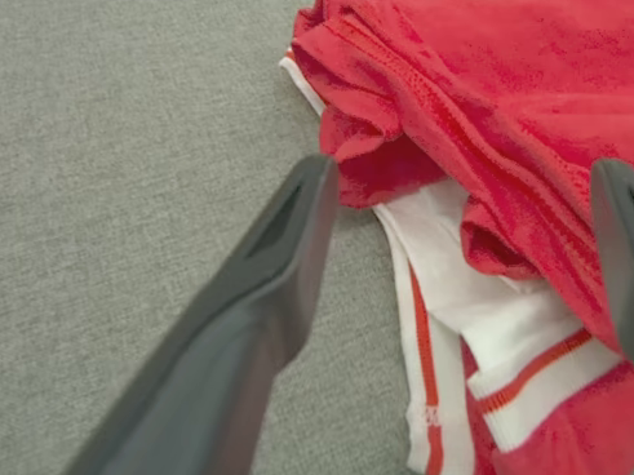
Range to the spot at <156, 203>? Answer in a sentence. The distance between the lens and the spot at <156, 203> is 213 mm.
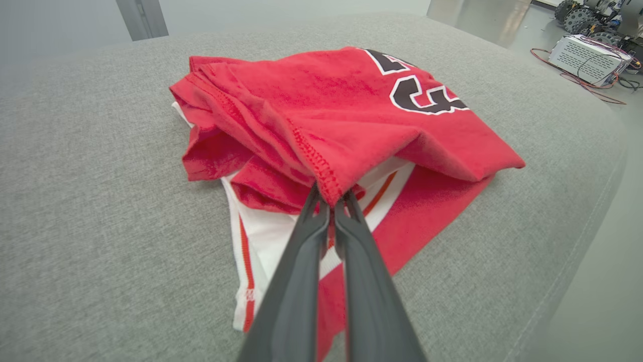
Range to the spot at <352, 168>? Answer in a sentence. The distance between the lens and the spot at <352, 168> is 102 mm.
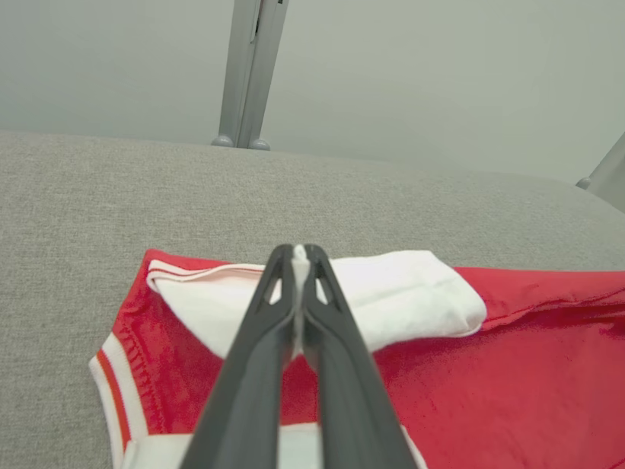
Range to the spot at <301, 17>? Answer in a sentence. The distance between the lens and the spot at <301, 17> is 576 mm.
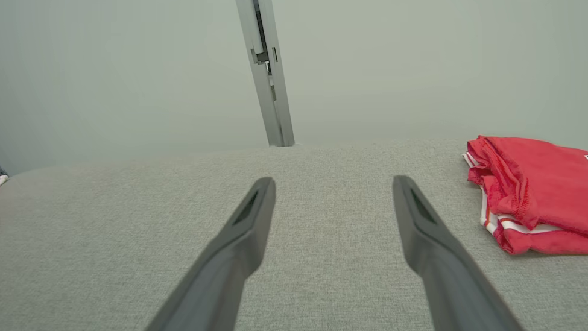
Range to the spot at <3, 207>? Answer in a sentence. The distance between the lens and the spot at <3, 207> is 479 mm.
